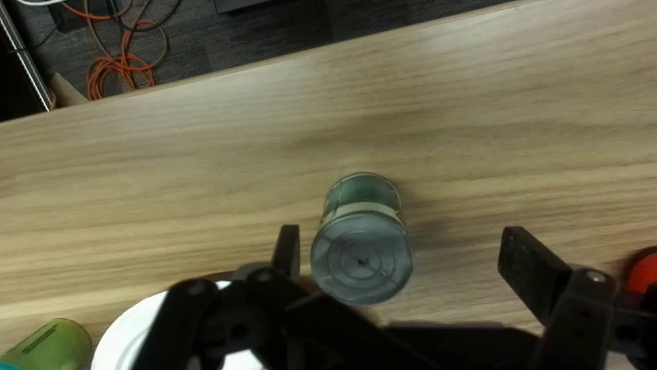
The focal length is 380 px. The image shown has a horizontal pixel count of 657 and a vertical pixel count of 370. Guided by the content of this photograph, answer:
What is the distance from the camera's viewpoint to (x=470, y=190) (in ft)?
0.702

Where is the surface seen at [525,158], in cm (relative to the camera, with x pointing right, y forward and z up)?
(10.7, 20.6, 1.6)

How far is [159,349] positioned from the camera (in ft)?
0.280

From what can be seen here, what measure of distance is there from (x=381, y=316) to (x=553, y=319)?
0.165 m

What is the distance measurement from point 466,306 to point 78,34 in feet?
5.020

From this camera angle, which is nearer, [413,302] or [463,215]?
[463,215]

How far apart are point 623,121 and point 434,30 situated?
10.9 cm

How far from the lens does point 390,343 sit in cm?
7.9

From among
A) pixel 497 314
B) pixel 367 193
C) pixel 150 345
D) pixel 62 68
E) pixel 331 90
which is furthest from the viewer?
pixel 62 68

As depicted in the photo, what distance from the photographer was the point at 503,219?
0.713ft

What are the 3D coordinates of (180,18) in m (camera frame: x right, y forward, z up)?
(-0.492, 1.239, 0.554)

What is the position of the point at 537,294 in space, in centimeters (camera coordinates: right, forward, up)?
(7.2, 13.2, -3.8)

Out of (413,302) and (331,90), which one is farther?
(413,302)

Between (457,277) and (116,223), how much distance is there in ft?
0.714

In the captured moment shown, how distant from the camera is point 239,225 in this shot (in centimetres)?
23.4

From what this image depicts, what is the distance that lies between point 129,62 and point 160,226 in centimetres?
129.1

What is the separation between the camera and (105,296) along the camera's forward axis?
260mm

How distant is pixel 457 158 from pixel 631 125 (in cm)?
8.9

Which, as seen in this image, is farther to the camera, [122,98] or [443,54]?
[122,98]

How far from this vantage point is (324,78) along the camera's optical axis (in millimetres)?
204

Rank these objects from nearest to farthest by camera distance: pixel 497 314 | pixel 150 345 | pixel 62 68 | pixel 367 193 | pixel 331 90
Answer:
pixel 150 345
pixel 367 193
pixel 331 90
pixel 497 314
pixel 62 68

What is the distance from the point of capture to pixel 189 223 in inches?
9.32

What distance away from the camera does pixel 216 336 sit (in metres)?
0.108
